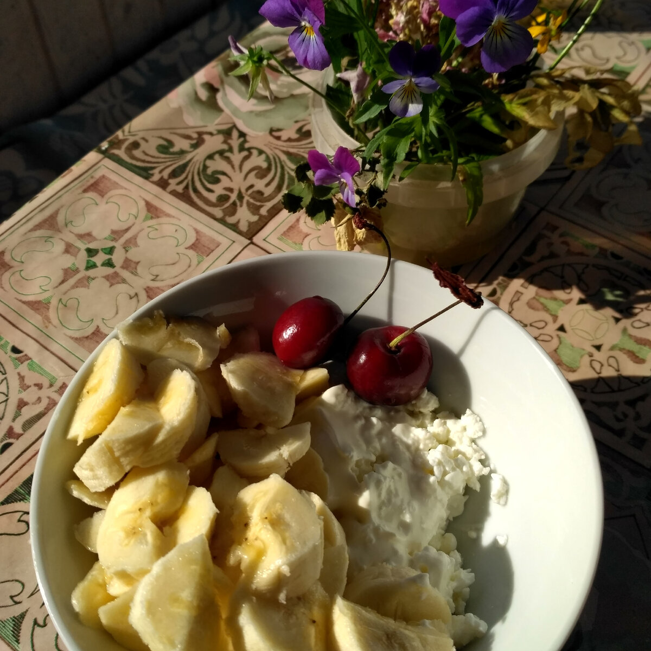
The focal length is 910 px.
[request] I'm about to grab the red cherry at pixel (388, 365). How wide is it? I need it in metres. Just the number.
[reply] 0.025
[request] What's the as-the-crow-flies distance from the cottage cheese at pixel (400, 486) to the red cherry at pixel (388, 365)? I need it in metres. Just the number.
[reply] 0.034
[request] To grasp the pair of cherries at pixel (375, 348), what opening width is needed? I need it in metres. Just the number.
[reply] 0.055
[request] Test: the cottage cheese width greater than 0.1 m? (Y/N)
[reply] N.
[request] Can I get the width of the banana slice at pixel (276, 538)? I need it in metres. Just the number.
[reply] 0.029
